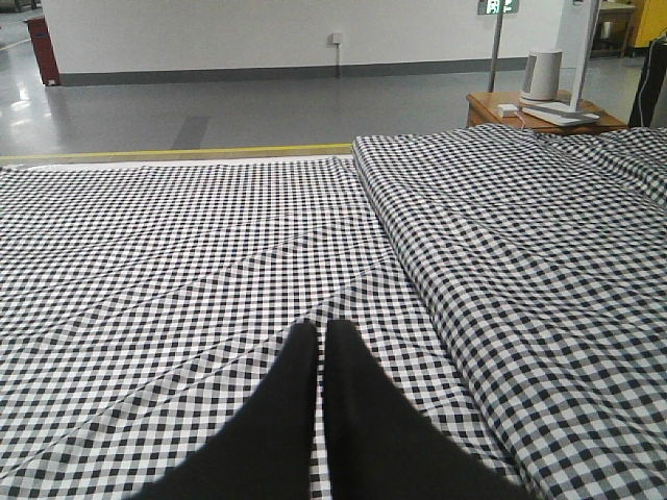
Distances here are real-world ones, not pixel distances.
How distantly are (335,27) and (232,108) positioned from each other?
1326 mm

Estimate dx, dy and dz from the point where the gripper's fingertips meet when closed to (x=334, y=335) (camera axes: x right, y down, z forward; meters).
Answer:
(0.002, -0.008, -0.015)

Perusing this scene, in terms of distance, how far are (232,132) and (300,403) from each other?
3365 mm

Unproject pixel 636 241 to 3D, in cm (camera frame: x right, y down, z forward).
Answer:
(50.2, 2.0, 83.2)

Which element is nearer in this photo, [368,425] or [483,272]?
[368,425]

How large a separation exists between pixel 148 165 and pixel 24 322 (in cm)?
69.8

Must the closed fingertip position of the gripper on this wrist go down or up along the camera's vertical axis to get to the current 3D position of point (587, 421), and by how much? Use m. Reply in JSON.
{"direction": "down", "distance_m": 0.168}

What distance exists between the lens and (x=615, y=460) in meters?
0.492

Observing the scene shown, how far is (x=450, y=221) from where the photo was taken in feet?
3.087

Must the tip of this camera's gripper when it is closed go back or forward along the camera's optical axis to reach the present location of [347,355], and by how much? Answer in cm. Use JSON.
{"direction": "back", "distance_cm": 2.3}

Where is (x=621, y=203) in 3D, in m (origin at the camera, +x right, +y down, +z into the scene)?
(0.553, -0.046, 0.961)

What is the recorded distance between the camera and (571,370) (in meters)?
0.601

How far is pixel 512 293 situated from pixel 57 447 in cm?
62.1

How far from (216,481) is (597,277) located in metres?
0.808

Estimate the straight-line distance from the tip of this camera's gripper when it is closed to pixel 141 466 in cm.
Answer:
57.6

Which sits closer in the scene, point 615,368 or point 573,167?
point 615,368

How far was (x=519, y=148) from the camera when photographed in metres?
1.229

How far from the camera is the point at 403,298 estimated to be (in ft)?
2.861

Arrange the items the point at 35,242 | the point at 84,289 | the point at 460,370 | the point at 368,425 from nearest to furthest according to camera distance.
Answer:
the point at 368,425 < the point at 460,370 < the point at 84,289 < the point at 35,242

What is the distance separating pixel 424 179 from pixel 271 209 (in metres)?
0.353

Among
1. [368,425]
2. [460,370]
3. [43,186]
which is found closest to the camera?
[368,425]

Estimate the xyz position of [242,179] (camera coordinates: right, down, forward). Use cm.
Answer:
(-21.0, -12.8, 134.7)

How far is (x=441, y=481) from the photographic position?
0.199 ft

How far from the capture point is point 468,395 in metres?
0.675

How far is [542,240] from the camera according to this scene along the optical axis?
34.03 inches

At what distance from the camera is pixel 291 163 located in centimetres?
144.3

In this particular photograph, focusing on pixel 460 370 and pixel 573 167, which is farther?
pixel 573 167
